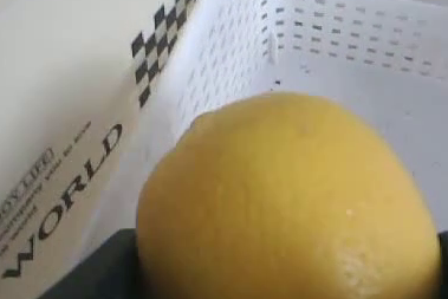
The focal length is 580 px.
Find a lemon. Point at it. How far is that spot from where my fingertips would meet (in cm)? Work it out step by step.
Where the fingertips would meet: pixel (295, 274), depth ≈ 12.0 cm
Lemon: pixel (287, 245), depth ≈ 9.0 cm
Forward = object depth − fingertip depth = 9.0 − 12.0 = -3.0 cm
Right of the fingertips ≈ -0.2 cm
Down from the fingertips ≈ -1.3 cm
Total distance = √(forward² + right² + down²) = √((-3.0)² + (-0.2)² + (-1.3)²) = 3.3 cm
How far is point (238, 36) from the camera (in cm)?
23.0
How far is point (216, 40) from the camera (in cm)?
20.0
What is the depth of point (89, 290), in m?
0.090
